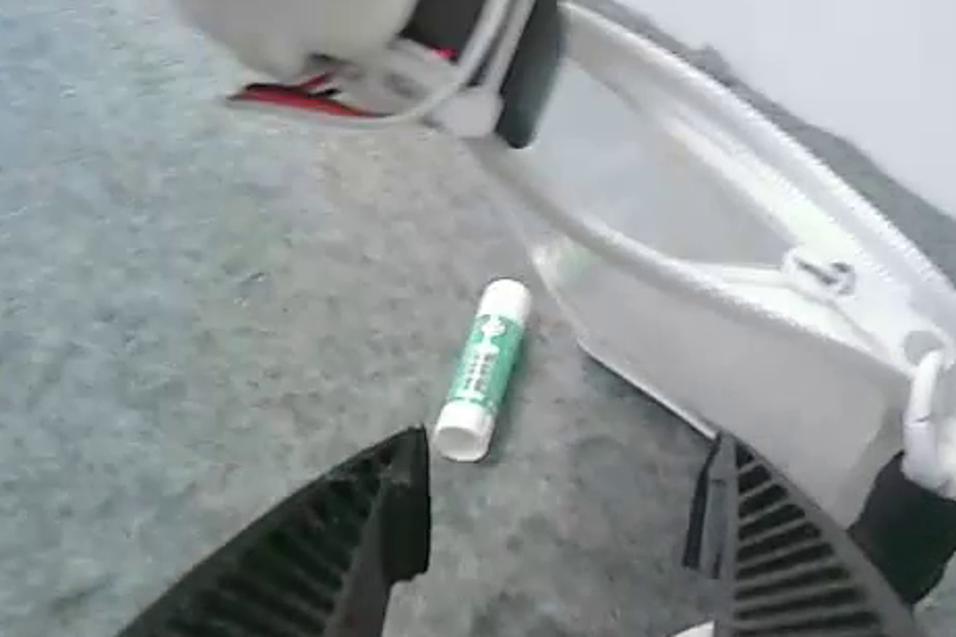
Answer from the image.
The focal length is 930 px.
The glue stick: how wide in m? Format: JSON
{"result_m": 0.022}
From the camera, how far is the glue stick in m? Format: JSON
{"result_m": 0.365}
